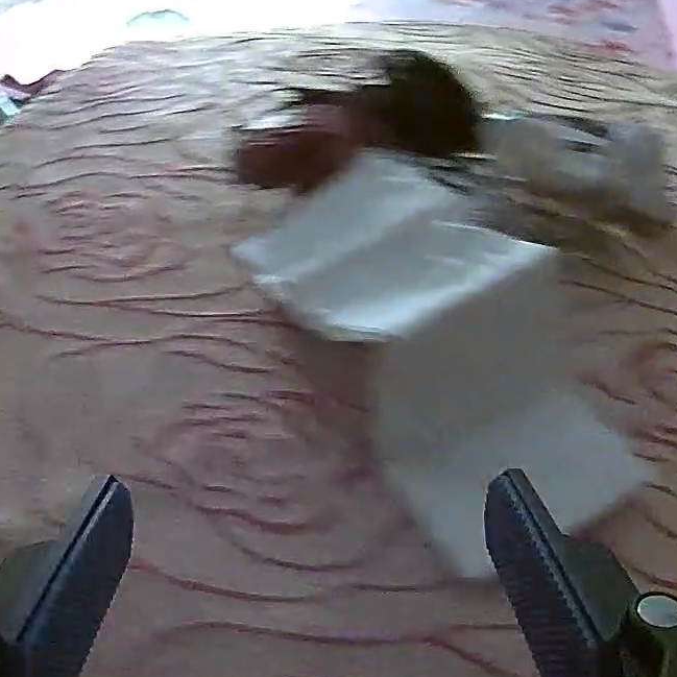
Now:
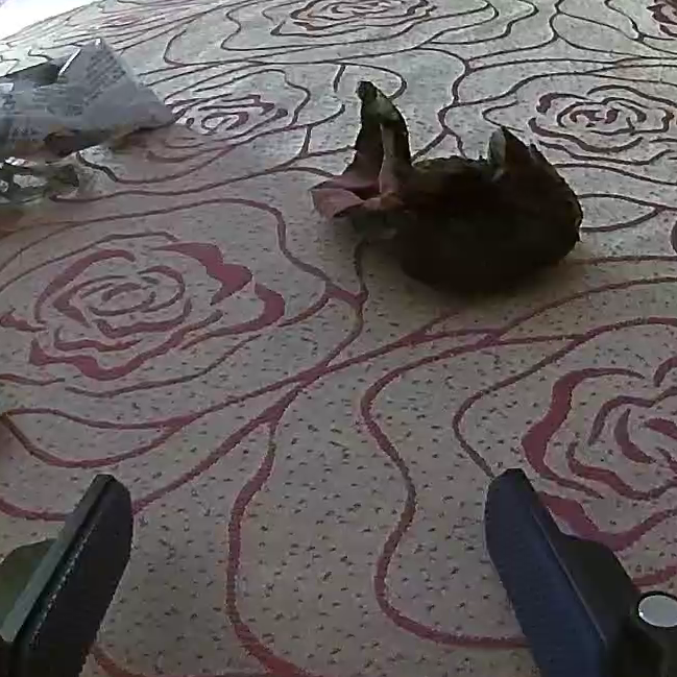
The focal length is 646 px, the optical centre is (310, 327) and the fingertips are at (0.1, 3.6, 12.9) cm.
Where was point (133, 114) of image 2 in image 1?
[666, 210]
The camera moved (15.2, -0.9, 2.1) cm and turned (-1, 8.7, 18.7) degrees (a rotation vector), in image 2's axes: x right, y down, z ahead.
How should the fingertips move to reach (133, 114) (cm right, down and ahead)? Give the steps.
In image 1: (666, 210)
Lens distortion: too large to triangulate
Depth: about 22.9 cm
Right of the camera: about -6.7 cm
Down from the camera: about -8.1 cm
Offset = (right, down, depth) - fingertips = (-6.7, -8.1, 22.9) - (0.1, 3.6, 12.9) = (-6.8, -11.7, 10.0) cm
Would the fingertips close on that exact spot? no
